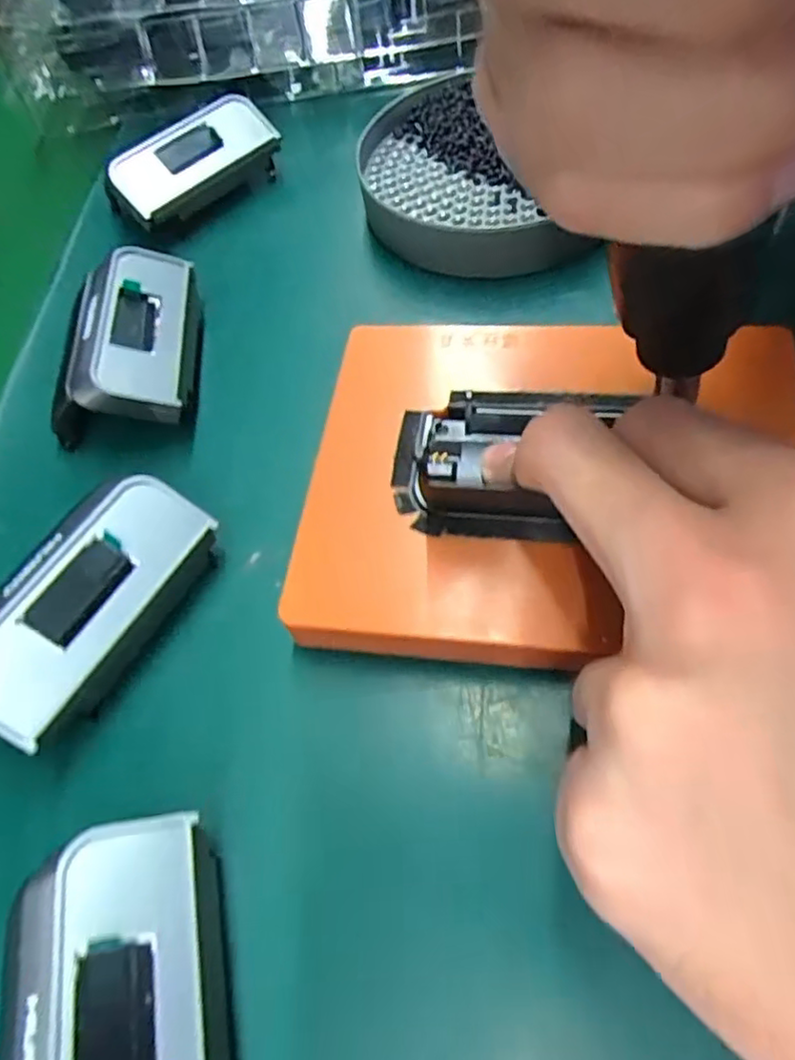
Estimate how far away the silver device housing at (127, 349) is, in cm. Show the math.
Endpoints: (189, 262), (64, 448)
True span ~ 8.2 cm
Apparent span = sqrt((189 - 64)**2 + (448 - 262)**2) = 224 px
Focal length ~ 660 px
Depth = focal length * true span / apparent span = 660 * 8.2 / 224 = 24.2 cm
